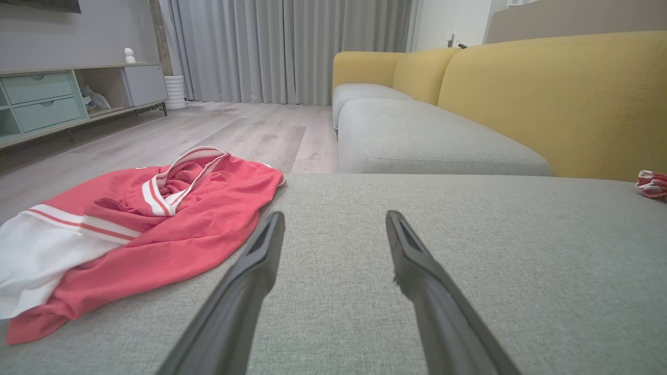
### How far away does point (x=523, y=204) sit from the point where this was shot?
34.0 centimetres.

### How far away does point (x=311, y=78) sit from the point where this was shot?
346.0 centimetres.

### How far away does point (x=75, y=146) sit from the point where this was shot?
167.9 centimetres.

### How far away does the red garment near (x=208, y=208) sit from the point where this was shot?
27.8 centimetres.

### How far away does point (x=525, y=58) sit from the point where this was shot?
87.0 centimetres.

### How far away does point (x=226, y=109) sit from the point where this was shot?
303.1 centimetres.

